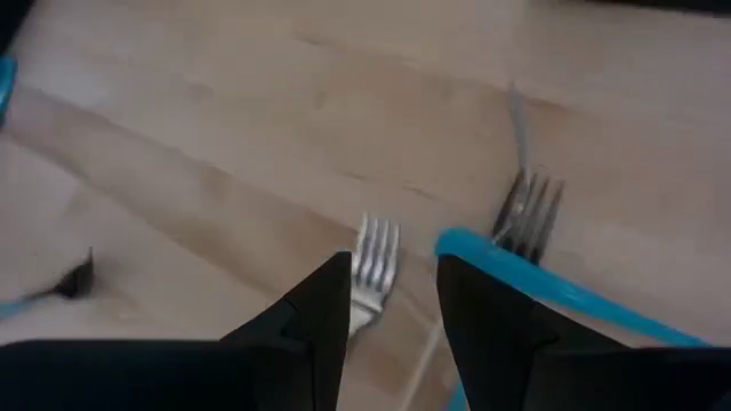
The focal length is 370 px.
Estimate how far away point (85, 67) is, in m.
0.277
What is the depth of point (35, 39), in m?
0.304
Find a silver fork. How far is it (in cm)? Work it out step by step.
Pixel: (374, 267)
Edges: (369, 324), (378, 219)
Size in pixels = sqrt((378 - 369)**2 + (324 - 219)**2) = 105 px
Actual size ~ 5.0 cm
Distance = focal length * actual size / size in pixels = 370 * 5.0 / 105 = 17.6 cm
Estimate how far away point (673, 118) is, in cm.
15.9
